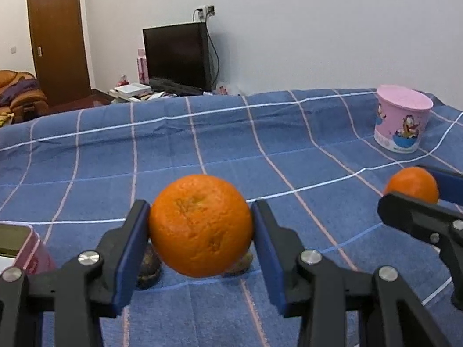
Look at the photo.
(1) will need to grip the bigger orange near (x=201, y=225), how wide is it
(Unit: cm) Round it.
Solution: 4
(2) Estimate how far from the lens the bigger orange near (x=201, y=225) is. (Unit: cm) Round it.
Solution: 10
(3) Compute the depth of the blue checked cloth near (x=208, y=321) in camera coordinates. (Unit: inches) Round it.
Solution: 6
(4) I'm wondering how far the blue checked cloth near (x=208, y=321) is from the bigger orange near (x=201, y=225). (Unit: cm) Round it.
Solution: 10
